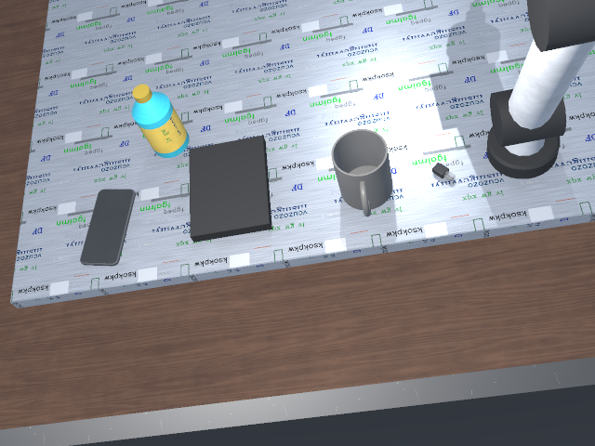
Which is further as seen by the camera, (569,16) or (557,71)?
(557,71)

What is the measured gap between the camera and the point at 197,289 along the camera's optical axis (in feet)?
6.427

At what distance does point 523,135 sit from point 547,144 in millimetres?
87

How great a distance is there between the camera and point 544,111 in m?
0.977

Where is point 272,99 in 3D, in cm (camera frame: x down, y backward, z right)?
(-22.4, -131.9, -4.5)

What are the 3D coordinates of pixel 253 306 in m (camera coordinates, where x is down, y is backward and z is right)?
(0.218, -1.904, -0.116)

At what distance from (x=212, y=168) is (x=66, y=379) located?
0.954 meters

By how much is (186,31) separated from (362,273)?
784 millimetres

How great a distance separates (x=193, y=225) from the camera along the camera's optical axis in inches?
47.17

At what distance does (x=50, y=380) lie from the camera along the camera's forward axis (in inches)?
75.30

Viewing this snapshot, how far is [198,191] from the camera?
1.228 metres

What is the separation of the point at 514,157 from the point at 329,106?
336 mm

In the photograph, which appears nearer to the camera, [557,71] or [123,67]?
[557,71]

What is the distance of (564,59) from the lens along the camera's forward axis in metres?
0.806

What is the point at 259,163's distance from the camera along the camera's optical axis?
1231mm

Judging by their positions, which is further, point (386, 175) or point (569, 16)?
point (386, 175)

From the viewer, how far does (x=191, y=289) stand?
1962 mm
